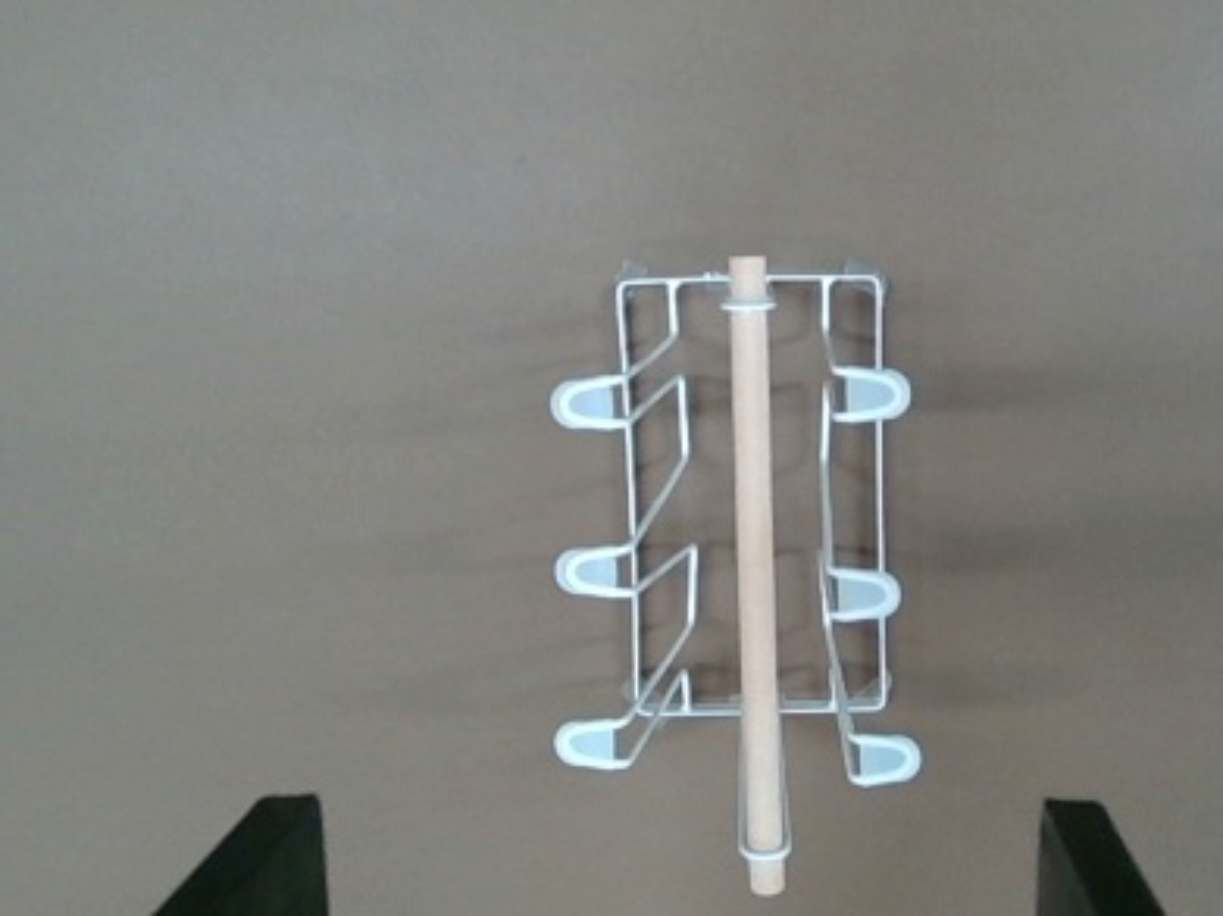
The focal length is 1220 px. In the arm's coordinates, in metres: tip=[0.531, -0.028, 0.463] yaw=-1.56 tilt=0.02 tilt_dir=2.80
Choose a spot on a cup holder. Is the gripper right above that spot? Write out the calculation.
Cup holder: pixel (742, 573)
Spot straight below the gripper: (735, 499)
Offset right in the picture ≈ 0.003 m
Offset up in the picture ≈ -0.029 m
Picture right, in the arm's axes = (cos(yaw), sin(yaw)) = (cos(-1.56), sin(-1.56)) = (0.011, -1.000)
Picture up, in the arm's axes = (-sin(yaw), cos(yaw)) = (1.000, 0.011)
Move = offset right * picture right + offset up * picture up = 0.003 * (0.011, -1.000) + (-0.029) * (1.000, 0.011) = (-0.029, -0.003) m
Target = tip + move = (0.531, -0.028) + (-0.029, -0.003) = (0.502, -0.031) m
Distance to move = sqrt((-0.029)^2 + (-0.003)^2) = 0.029 m
Lined up (within 0.02 m)? 0.029 >= 0.02, so no
